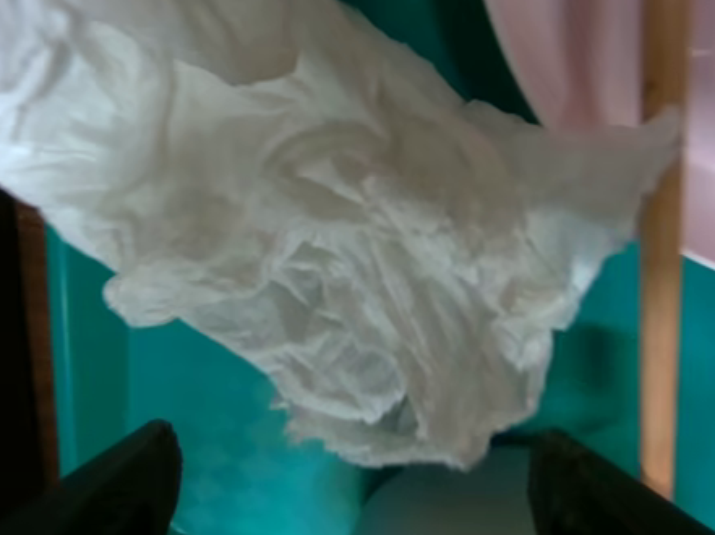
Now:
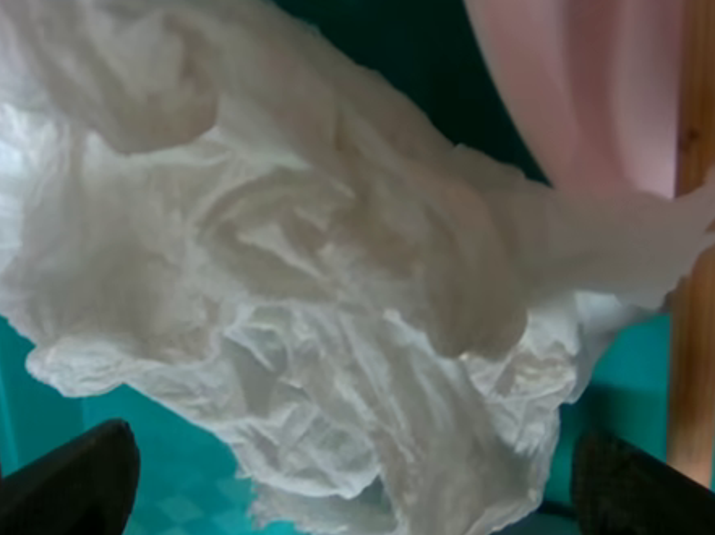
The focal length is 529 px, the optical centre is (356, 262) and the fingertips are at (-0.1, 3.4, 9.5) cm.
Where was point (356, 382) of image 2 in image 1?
[384, 304]
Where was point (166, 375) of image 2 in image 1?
[215, 311]
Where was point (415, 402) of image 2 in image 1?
[432, 326]
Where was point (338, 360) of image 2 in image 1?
[368, 287]
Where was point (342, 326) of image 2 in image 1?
[374, 256]
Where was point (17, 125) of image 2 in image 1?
[120, 82]
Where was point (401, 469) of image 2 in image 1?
[421, 379]
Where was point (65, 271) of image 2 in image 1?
[145, 207]
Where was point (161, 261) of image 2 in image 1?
[224, 204]
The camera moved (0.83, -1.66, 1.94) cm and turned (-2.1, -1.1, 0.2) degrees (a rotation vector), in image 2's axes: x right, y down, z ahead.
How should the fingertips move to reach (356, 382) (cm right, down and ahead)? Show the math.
Same point in image 1: (384, 304)
Lens distortion: small
With the camera's turn undone = (384, 304) rotated by (2.1, 1.1, -0.2) degrees = (394, 284)
Disparity in y = 284 − 382 = -98 px
Pixels from centre = 284 − 262 = 22 px
Depth = (focal length × move down − pixels from centre × move ahead) / disparity = (529 × (-1.66) − 22 × 1.94) / (-98) = (-878.14 − 42.68) / (-98) = -920.82 / (-98) = 9.4 cm
Right of the camera = (x − centre x) × depth / focal length = (356 − 356) × 9.4 / 529 = 0.0 cm
Down from the camera = (y − centre y) × depth / focal length = (382 − 262) × 9.4 / 529 = 2.1 cm
From the fingertips = (right, down, depth) − fingertips = (0.0, 2.1, 9.4) − (-0.1, 3.4, 9.5) = (0.1, -1.3, -0.1) cm
Would the fingertips close on that exact spot? maybe
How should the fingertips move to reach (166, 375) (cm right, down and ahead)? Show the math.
Same point in image 1: (215, 311)
Lens distortion: small
With the camera's turn undone = (215, 311) rotated by (2.1, 1.1, -0.2) degrees = (226, 292)
Disparity in y = 292 − 375 = -83 px
Pixels from centre = 292 − 262 = 30 px
Depth = (focal length × move down − pixels from centre × move ahead) / disparity = (529 × (-1.66) − 30 × 1.94) / (-83) = (-878.14 − 58.2) / (-83) = -936.34 / (-83) = 11.3 cm
Right of the camera = (x − centre x) × depth / focal length = (166 − 356) × 11.3 / 529 = -4.1 cm
Down from the camera = (y − centre y) × depth / focal length = (375 − 262) × 11.3 / 529 = 2.4 cm
From the fingertips = (right, down, depth) − fingertips = (-4.1, 2.4, 11.3) − (-0.1, 3.4, 9.5) = (-4.0, -1.0, 1.8) cm
Would the fingertips close on that exact spot? no
